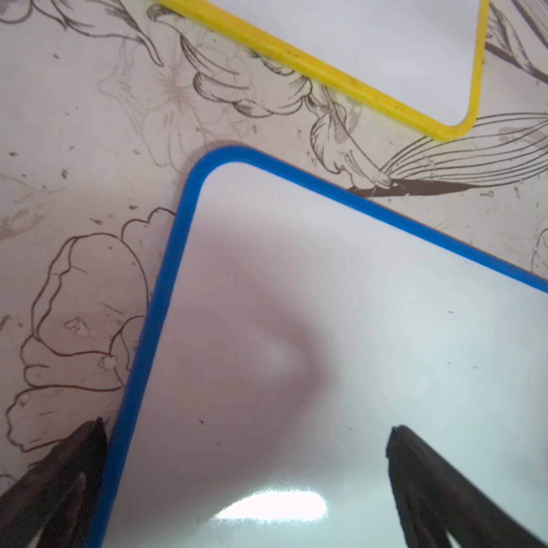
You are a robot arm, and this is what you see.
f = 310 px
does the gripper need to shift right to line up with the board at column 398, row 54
yes
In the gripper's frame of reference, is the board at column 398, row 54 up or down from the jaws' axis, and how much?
Go 11 centimeters up.
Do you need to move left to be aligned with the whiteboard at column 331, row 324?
no
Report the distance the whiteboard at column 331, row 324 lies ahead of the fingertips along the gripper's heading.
About 4 centimeters along the axis.
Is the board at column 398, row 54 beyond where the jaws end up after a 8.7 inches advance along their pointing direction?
no
